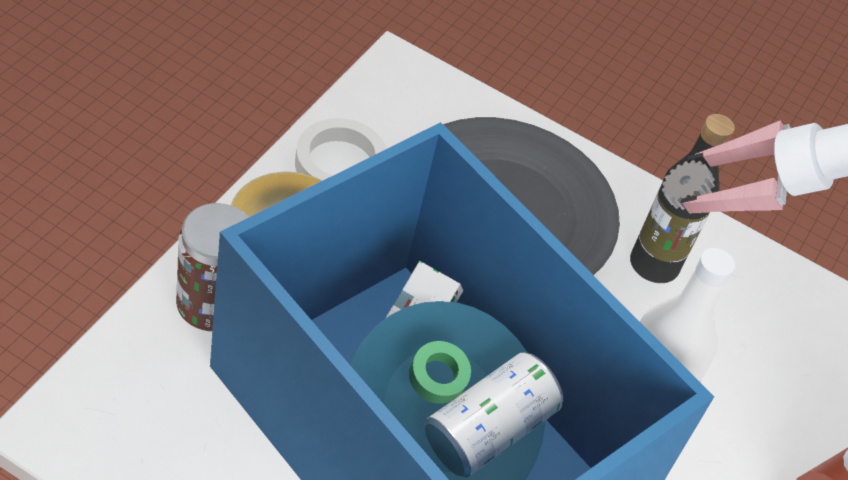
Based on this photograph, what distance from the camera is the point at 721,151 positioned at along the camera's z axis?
138.7 centimetres

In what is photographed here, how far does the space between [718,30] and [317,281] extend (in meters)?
2.062

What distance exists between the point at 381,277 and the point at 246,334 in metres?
0.243

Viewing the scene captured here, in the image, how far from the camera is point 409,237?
149.1 centimetres

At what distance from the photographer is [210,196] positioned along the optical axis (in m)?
2.705

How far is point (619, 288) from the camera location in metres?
1.573

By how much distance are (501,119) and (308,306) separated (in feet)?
1.253

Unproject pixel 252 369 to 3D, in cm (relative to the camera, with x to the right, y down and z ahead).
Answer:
(-16.3, 12.3, 133.5)

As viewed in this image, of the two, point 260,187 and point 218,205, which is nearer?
point 218,205

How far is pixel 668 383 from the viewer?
1253 millimetres

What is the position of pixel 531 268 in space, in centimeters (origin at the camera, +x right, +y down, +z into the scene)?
(10.3, 2.7, 134.6)

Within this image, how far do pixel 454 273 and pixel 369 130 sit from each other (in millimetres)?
250

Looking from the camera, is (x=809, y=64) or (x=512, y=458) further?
(x=809, y=64)

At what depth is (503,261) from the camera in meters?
1.379

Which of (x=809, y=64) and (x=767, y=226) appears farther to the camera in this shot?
(x=809, y=64)

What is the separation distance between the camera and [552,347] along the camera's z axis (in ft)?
4.517

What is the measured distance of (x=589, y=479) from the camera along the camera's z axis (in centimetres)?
115.6
